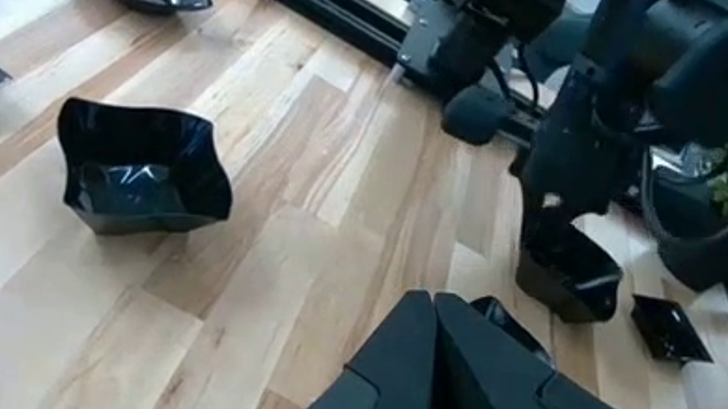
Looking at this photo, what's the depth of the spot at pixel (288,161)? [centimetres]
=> ~45.0cm
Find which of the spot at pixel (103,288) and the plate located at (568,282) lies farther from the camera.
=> The plate located at (568,282)
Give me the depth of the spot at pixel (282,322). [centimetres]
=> ~34.8cm
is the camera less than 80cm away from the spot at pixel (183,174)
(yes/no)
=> Yes
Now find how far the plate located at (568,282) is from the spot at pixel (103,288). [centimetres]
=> ~31.8cm
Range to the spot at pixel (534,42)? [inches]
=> ~25.6in
